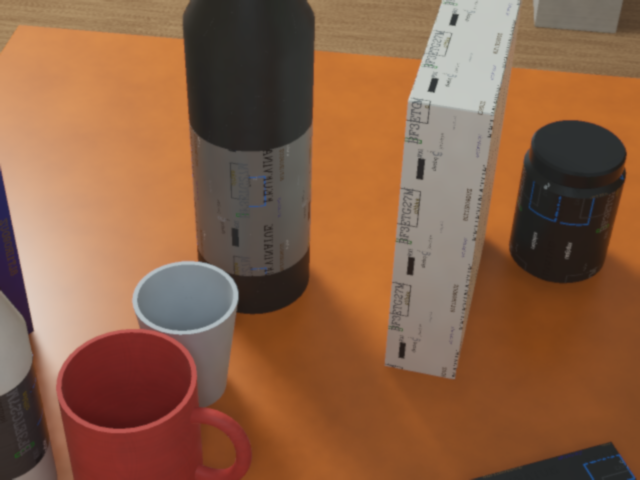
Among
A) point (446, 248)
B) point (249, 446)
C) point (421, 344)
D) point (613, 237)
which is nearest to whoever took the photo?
point (249, 446)

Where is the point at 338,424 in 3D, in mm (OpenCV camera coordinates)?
(13, 129, 784)

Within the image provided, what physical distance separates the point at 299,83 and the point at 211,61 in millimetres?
62

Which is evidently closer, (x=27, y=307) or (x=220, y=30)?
(x=220, y=30)

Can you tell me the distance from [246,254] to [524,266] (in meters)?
0.230

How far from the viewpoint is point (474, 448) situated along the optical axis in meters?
0.770

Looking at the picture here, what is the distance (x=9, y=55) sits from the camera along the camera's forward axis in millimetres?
1135

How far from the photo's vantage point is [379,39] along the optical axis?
252.2 centimetres

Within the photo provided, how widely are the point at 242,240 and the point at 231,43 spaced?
0.162 metres

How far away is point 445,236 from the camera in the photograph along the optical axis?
0.733 meters

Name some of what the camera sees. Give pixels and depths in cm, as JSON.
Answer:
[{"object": "mug", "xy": [134, 397], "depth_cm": 75.0}, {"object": "jar", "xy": [567, 201], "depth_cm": 83.7}]

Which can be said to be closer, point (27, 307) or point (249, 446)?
point (249, 446)

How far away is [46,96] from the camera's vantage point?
108.2 cm

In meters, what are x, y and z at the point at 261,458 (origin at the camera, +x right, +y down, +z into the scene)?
(-0.040, 0.148, 0.760)

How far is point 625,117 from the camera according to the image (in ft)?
3.533

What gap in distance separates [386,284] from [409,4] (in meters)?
1.856

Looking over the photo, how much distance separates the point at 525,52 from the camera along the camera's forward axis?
249.4 cm

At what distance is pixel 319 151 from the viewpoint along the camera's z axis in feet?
3.361
